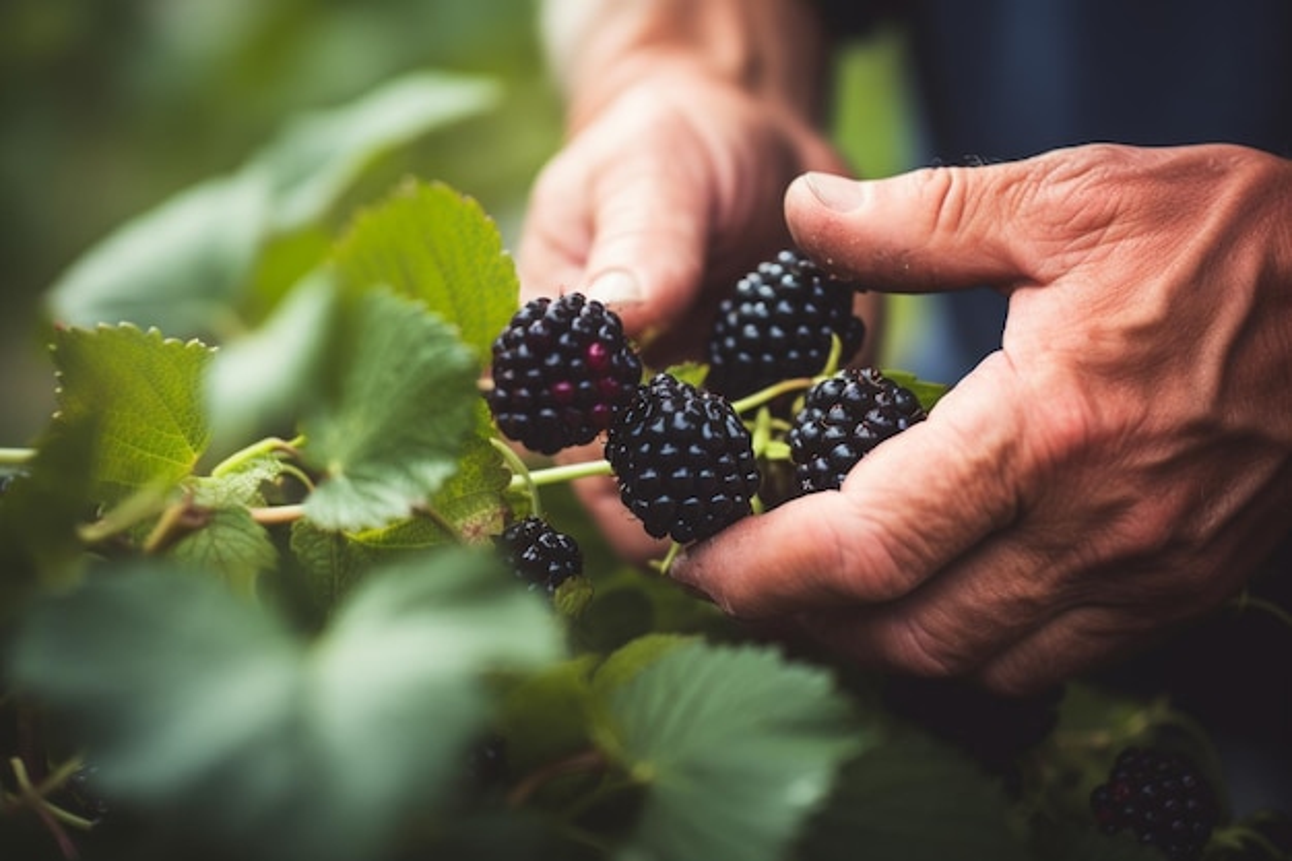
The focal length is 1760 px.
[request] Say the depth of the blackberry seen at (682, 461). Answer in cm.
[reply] 22.9 centimetres
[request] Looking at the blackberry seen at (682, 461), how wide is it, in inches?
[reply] 0.9 inches
